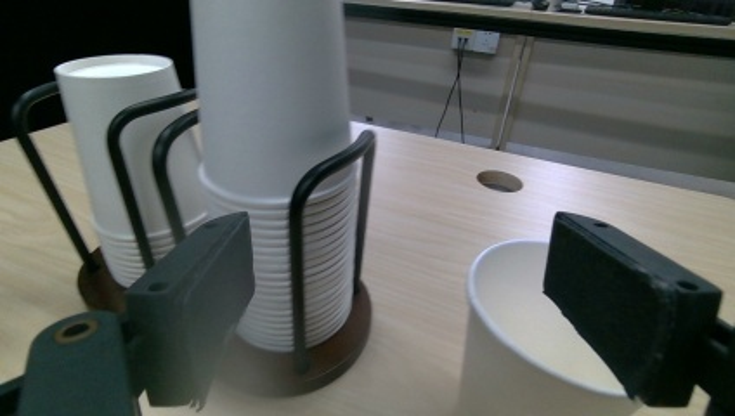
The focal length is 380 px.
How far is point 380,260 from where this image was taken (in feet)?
0.962

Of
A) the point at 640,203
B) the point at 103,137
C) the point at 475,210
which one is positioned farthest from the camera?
the point at 640,203

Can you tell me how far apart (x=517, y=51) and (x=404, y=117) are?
52.8cm

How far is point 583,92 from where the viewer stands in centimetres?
138.5

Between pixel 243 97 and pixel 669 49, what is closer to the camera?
pixel 243 97

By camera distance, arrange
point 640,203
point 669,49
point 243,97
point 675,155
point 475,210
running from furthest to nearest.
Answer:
point 675,155 > point 669,49 > point 640,203 > point 475,210 > point 243,97

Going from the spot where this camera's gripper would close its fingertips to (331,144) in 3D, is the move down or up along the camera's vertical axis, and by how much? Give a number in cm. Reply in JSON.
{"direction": "up", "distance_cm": 3.2}

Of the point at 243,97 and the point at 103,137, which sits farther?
the point at 103,137

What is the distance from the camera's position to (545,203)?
37.8 centimetres

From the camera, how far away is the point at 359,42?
1633 mm

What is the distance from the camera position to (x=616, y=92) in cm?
134.3

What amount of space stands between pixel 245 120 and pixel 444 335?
17.5 centimetres

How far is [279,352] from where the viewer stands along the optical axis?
206 millimetres

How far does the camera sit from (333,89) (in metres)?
0.148

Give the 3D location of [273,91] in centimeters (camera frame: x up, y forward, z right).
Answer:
(4.2, 13.6, -3.4)

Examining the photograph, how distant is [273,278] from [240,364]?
60 mm

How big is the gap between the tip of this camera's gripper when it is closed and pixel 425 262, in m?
0.189

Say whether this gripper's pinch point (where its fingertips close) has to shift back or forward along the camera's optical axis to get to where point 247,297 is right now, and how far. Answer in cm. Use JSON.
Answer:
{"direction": "back", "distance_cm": 1.8}

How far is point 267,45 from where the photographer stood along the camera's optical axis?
0.427 feet

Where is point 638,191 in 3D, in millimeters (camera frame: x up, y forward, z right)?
(17, 411, 299)

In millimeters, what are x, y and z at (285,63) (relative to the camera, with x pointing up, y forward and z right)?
(51, 133, -29)

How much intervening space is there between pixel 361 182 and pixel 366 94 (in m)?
1.618

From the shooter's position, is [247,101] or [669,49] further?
[669,49]

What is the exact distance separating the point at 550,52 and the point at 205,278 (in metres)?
1.585

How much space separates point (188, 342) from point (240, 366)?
151mm

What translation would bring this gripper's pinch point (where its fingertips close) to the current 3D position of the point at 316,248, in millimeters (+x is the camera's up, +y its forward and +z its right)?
(-13, 62, -32)

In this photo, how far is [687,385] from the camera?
67 mm
